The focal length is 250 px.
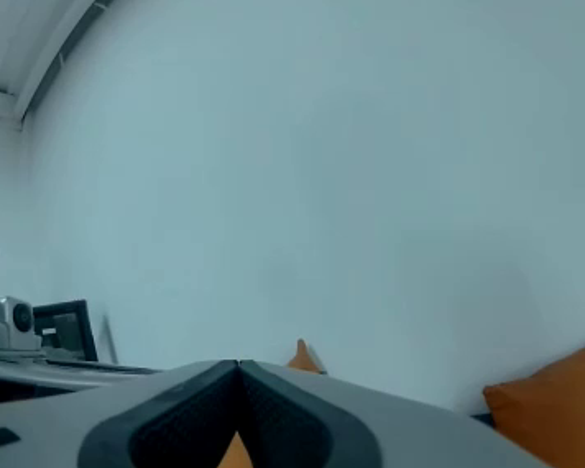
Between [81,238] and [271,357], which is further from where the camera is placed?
[81,238]

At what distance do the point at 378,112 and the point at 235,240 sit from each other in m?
0.423

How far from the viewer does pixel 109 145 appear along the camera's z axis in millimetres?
812

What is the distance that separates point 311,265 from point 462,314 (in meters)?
0.308

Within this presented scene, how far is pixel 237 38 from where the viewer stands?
59.1cm

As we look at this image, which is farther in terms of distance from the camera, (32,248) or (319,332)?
(32,248)

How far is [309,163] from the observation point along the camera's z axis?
525 mm

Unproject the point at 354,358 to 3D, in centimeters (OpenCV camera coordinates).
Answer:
(13.4, 25.6, 48.8)

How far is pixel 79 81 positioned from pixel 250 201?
4.647 feet

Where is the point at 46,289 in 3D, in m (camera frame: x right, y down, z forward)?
(-1.601, 0.374, 1.131)

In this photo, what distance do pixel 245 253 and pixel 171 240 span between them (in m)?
0.258

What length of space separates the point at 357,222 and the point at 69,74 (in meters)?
1.912

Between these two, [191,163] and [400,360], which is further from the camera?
[191,163]

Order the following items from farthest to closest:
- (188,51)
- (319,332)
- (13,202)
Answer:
(13,202) > (188,51) > (319,332)

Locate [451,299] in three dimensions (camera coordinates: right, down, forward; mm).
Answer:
(296, 117, 428)

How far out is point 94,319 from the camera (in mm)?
867

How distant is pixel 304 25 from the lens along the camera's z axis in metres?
0.522

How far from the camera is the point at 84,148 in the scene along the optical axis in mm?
900

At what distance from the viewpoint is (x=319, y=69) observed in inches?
20.24

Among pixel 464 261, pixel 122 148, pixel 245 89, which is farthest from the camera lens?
pixel 122 148

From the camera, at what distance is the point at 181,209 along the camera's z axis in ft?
2.151

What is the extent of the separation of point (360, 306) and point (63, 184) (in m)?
1.522

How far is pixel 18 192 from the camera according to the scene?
4.062ft
